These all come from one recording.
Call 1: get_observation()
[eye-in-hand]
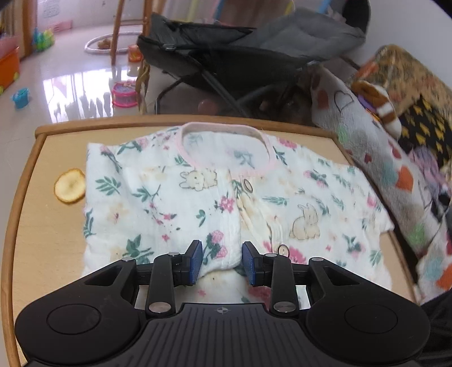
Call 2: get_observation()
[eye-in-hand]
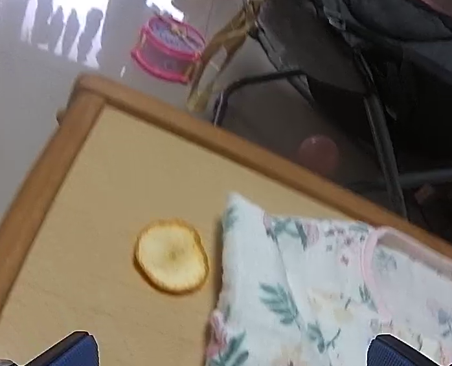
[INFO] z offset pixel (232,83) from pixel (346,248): 92 cm
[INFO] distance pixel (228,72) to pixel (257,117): 16 cm
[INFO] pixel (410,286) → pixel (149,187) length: 17 cm
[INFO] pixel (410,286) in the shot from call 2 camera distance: 29 cm
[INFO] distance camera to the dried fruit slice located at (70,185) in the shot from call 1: 17 cm
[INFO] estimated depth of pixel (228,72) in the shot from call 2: 126 cm
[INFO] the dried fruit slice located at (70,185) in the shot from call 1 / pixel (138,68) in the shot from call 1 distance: 149 cm
